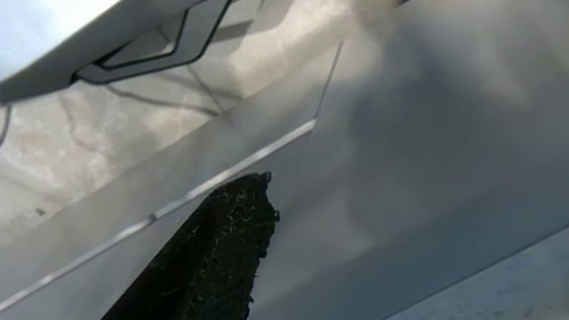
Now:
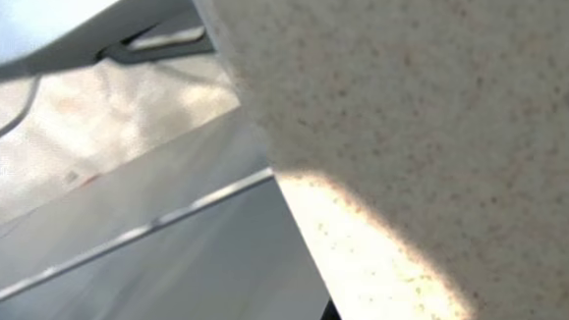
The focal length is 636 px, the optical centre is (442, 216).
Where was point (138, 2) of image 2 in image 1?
[113, 18]
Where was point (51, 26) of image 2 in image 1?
[28, 50]
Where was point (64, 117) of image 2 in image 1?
[28, 153]
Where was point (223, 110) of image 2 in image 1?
[190, 129]
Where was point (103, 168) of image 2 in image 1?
[71, 200]
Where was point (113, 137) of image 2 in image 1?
[79, 169]
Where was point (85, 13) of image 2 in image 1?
[60, 35]
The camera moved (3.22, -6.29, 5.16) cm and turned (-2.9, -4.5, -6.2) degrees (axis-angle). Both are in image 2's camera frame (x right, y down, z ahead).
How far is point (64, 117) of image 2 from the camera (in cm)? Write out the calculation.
Match in image 1: (28, 153)
Lens distortion: small
With the camera's turn undone = (28, 153) rotated by (2.9, 4.5, 6.2) degrees = (103, 84)
Disparity in x = 103 − 64 = 39 px
Pixels from centre = 103 − 442 = -339 px
Depth = (focal length × move right − pixels from centre × move ahead) ÷ disparity = (636 × 3.22 − (-339) × 5.16) ÷ 39 = (2047.92 − (-1749.24)) ÷ 39 = 3797.16 ÷ 39 = 97.4 cm
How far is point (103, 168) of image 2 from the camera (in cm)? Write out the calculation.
Match in image 1: (71, 200)
Lens distortion: small
With the camera's turn undone = (71, 200) rotated by (2.9, 4.5, 6.2) degrees = (139, 133)
Disparity in x = 139 − 103 = 36 px
Pixels from centre = 139 − 442 = -303 px
Depth = (focal length × move right − pixels from centre × move ahead) ÷ disparity = (636 × 3.22 − (-303) × 5.16) ÷ 36 = (2047.92 − (-1563.48)) ÷ 36 = 3611.4 ÷ 36 = 100.3 cm
